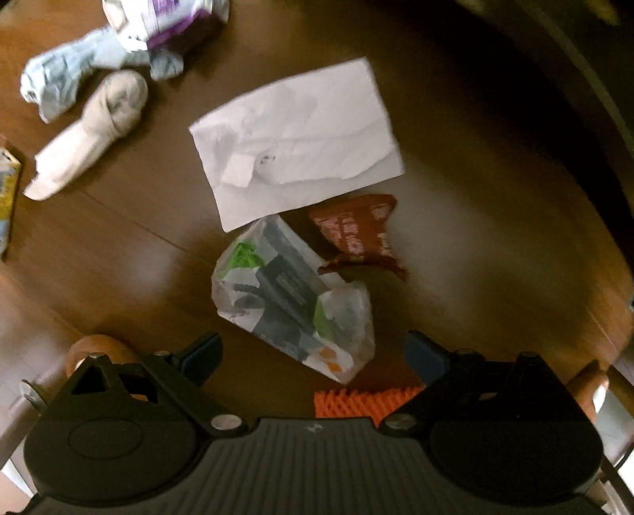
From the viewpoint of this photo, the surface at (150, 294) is 219 millimetres away.
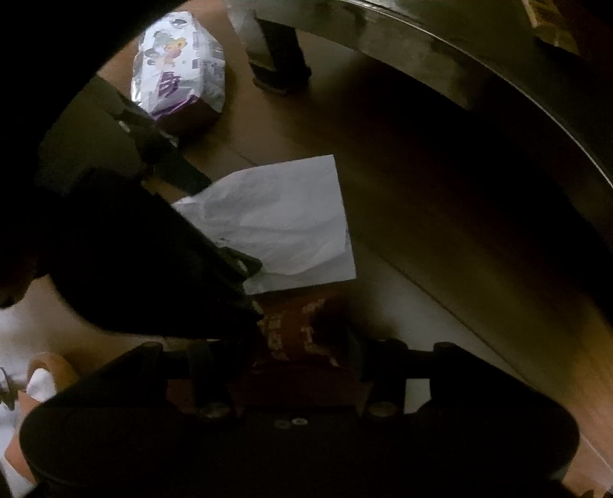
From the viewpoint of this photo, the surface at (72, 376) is 187 millimetres away.
